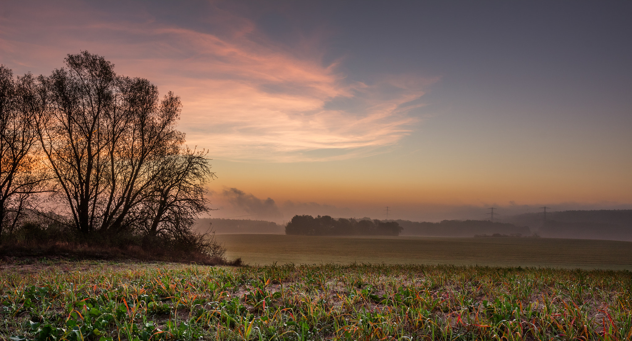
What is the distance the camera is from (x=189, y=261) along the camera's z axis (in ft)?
58.7

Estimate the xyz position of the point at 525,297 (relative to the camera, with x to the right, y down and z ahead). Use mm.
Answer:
(3667, 2218, 5734)

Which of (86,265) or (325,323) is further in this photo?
(86,265)

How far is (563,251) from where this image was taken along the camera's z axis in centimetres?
4797

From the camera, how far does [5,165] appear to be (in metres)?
18.5

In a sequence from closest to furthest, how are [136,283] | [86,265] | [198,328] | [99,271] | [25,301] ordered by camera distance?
[198,328], [25,301], [136,283], [99,271], [86,265]

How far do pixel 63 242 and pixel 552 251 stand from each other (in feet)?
187

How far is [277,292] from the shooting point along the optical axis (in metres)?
5.62

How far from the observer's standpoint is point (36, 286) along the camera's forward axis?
21.0 feet

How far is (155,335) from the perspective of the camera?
3.88 metres

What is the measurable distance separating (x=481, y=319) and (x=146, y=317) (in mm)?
4530

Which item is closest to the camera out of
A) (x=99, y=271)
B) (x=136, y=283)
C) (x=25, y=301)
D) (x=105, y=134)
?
(x=25, y=301)

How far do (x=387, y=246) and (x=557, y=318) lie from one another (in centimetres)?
4975

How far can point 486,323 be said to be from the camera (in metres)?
4.26

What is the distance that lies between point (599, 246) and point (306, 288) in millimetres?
70601

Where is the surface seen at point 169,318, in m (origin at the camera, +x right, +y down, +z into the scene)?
(-2.12, 2.14, 4.74)

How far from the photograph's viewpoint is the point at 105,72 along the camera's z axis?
2047 cm

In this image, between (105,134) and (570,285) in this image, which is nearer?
(570,285)

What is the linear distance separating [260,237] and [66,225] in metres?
55.9

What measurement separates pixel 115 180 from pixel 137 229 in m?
3.42

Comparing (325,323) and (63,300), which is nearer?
(325,323)

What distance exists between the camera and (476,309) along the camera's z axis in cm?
500

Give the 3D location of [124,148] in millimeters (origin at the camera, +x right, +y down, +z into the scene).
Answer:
(-12461, -1438, 21344)
